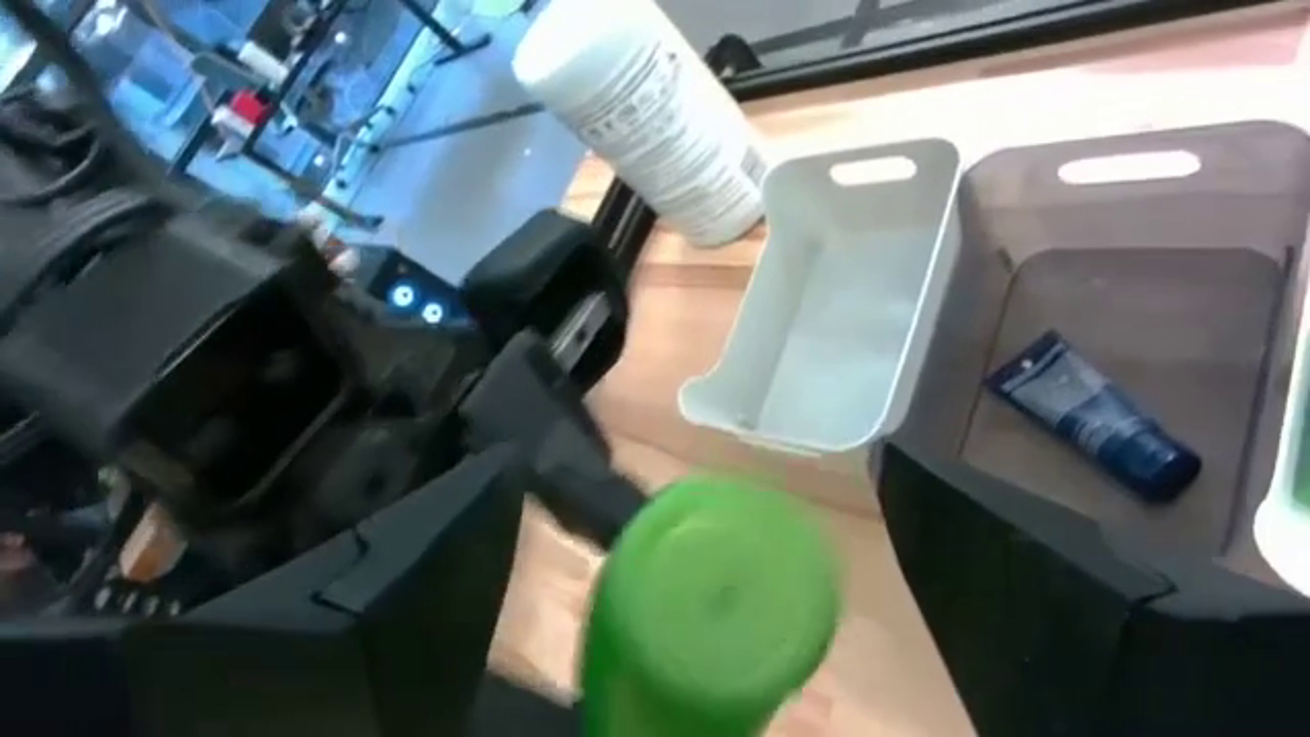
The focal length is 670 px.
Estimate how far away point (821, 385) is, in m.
0.448
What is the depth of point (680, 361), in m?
0.552
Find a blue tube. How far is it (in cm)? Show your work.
Position in the image: (1092, 416)
Edge pixels: (1018, 357), (1176, 496)
Span in pixels = √((1176 - 1018)² + (496 - 357)²) = 210 px
Actual span ≈ 10.0 cm
Depth = focal length · actual span / span in pixels = 670 · 10.0 / 210 = 31.9 cm
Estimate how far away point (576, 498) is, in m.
0.155
